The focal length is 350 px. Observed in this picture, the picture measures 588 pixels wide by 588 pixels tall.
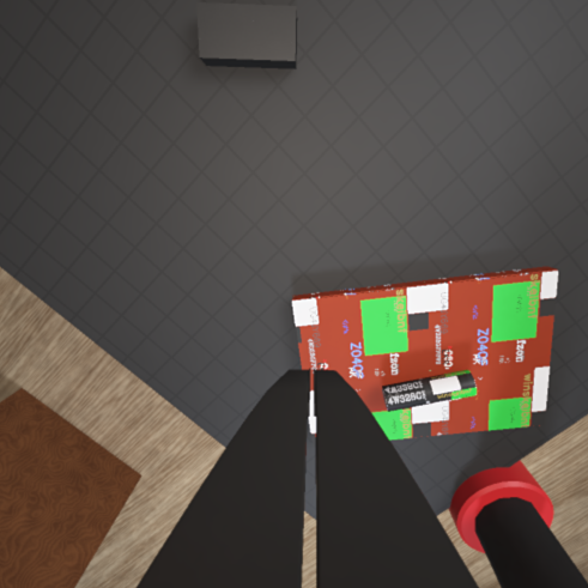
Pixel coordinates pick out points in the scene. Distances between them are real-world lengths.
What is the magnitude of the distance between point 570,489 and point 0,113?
205.9cm

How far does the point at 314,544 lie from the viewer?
1.583 m

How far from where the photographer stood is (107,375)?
139.0 cm

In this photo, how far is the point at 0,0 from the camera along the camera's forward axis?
0.797 ft

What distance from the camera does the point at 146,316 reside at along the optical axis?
11.76 inches

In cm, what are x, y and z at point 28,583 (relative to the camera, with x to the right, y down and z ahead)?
(-75.3, 82.5, 101.9)

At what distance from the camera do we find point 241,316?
0.295 metres

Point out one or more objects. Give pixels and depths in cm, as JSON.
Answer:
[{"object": "battery", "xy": [429, 391], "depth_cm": 26.9}, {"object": "book", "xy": [437, 341], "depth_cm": 27.8}]

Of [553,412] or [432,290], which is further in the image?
[553,412]

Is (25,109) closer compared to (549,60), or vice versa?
(549,60)

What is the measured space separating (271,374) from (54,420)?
149.8cm

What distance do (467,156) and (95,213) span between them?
280 mm

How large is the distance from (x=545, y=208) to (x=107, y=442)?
1.691 metres

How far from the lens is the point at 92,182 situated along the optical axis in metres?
0.271

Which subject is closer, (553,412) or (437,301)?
(437,301)

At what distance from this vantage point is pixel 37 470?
124.8 centimetres

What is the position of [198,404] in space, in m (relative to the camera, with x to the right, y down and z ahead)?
(-0.086, 0.100, 0.320)

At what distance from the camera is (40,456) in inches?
50.53
